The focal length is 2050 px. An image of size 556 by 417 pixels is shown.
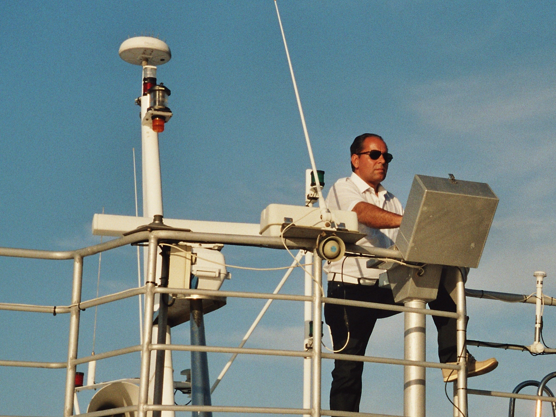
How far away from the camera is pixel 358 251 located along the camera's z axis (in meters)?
12.3

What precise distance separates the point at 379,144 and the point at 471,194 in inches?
120

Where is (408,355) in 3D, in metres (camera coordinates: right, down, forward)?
(0.82, 0.93, 12.90)

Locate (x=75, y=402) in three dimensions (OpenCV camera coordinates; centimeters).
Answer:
(-125, 120, 1266)

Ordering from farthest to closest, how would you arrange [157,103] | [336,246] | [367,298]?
[157,103] → [367,298] → [336,246]

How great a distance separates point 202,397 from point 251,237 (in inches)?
130

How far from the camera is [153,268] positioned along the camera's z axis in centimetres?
1157

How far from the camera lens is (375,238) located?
15.1 metres

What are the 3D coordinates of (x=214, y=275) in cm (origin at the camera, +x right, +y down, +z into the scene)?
(-44, 47, 1415)

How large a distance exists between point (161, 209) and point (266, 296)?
6394mm

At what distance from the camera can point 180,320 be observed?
15751 mm

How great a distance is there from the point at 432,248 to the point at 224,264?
5.57ft

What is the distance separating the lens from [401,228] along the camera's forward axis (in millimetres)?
12638

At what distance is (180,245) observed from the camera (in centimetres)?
1262

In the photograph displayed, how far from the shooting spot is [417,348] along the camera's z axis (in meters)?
12.9

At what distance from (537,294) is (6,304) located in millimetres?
3536

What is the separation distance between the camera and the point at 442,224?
12.3 meters

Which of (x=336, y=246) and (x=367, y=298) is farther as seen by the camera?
(x=367, y=298)

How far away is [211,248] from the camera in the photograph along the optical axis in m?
14.3

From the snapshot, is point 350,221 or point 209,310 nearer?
point 350,221

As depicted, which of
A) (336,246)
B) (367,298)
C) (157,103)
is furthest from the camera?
(157,103)

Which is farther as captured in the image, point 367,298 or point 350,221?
point 367,298

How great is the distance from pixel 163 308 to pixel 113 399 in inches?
50.2
